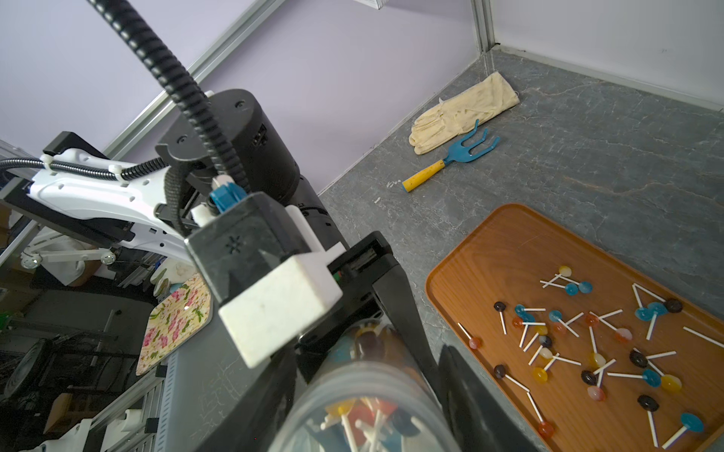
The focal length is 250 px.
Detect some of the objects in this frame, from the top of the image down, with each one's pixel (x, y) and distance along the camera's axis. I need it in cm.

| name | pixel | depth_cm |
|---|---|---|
| cream glove | [455, 116] | 61.3 |
| brown wooden tray | [517, 254] | 40.5 |
| lollipop | [657, 309] | 29.7 |
| floral tray | [187, 309] | 78.8 |
| lollipop | [540, 374] | 32.0 |
| lollipop | [649, 376] | 27.7 |
| lollipop | [648, 403] | 26.7 |
| lollipop | [546, 430] | 29.8 |

